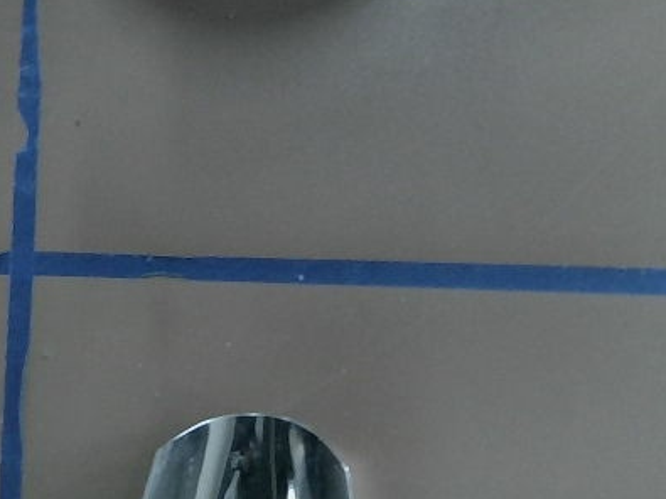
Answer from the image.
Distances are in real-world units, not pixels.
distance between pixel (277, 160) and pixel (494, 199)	86 mm.
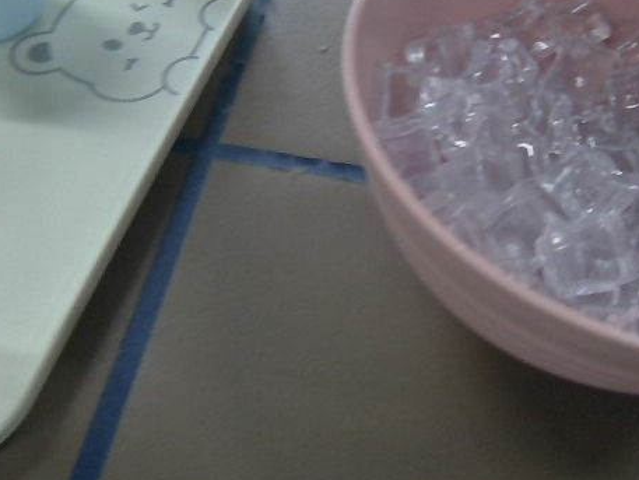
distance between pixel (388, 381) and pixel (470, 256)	99 mm.
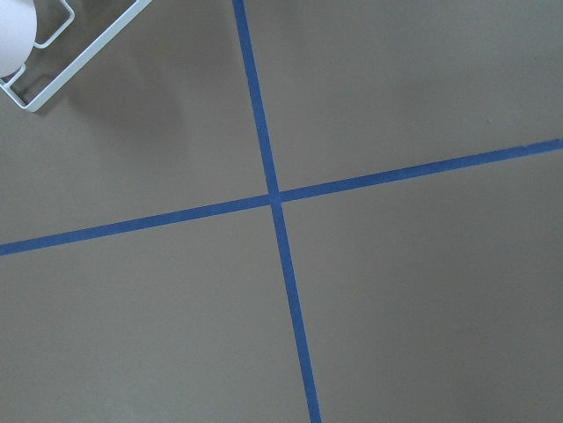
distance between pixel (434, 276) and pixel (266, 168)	185 mm.
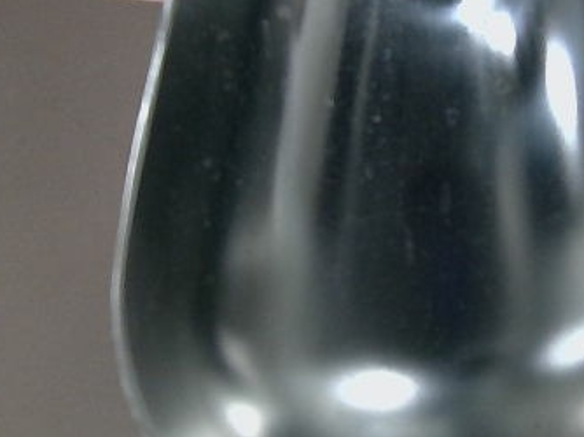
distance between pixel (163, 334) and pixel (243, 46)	56 mm.
